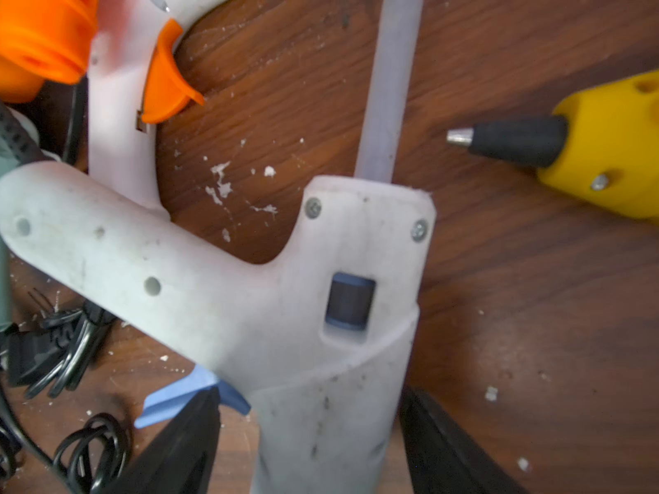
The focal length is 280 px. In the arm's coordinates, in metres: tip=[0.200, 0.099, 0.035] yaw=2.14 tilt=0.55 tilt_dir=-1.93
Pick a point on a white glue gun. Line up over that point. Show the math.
White glue gun: at (276, 308)
Going straight down, the gripper lands at: (314, 408)
Gap right in the picture ~ -0.008 m
Gap up in the picture ~ 0.034 m
Picture right, in the arm's axes = (cos(yaw), sin(yaw)) = (cos(2.14), sin(2.14)) = (-0.539, 0.842)
Picture up, in the arm's axes = (-sin(yaw), cos(yaw)) = (-0.842, -0.539)
Move = gap right * picture right + gap up * picture up = -0.008 * (-0.539, 0.842) + 0.034 * (-0.842, -0.539) = (-0.024, -0.025) m
Target = tip + move = (0.200, 0.099) + (-0.024, -0.025) = (0.176, 0.074) m
Length of the move = sqrt((-0.024)**2 + (-0.025)**2) = 0.035 m
Lined up to begin with (within 0.02 m)? 0.035 >= 0.02, so no
